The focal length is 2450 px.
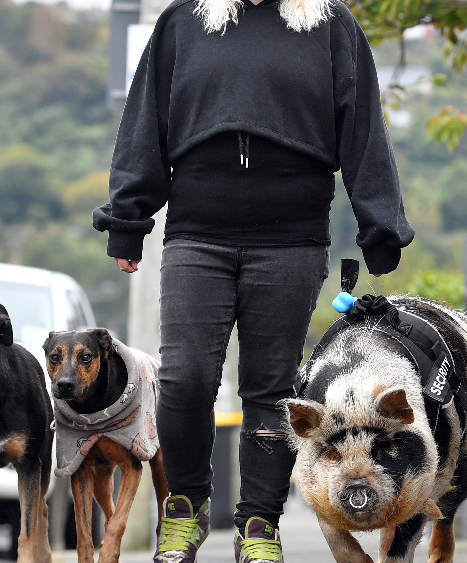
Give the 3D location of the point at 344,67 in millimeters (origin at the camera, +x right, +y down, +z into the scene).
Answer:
(429, -827, 9479)

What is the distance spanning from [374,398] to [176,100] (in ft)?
5.57

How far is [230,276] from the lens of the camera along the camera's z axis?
30.9 ft

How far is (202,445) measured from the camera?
965cm

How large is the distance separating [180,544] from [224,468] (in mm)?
13022

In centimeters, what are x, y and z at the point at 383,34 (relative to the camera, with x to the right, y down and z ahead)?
(96, -158, 1563)

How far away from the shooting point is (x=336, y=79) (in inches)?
373

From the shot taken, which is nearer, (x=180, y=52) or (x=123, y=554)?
(x=180, y=52)

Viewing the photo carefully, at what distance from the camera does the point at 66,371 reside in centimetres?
1006

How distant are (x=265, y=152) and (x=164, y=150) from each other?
25.6 inches

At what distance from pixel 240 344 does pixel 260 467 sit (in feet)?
1.60

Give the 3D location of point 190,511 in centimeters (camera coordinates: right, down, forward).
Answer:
(-17, 91, 969)

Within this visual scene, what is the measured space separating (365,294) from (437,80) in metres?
7.75

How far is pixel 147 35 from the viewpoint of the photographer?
54.0 ft

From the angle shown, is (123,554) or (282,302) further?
(123,554)

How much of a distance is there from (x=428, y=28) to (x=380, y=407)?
31.6 ft

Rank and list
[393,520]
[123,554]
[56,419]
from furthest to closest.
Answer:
[123,554] → [56,419] → [393,520]

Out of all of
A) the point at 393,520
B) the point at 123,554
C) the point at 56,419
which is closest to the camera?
the point at 393,520

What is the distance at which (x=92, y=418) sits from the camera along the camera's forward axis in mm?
10019

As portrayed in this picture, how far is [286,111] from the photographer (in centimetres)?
929

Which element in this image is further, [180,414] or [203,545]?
[203,545]

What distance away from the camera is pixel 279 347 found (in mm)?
9451

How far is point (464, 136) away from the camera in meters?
20.0
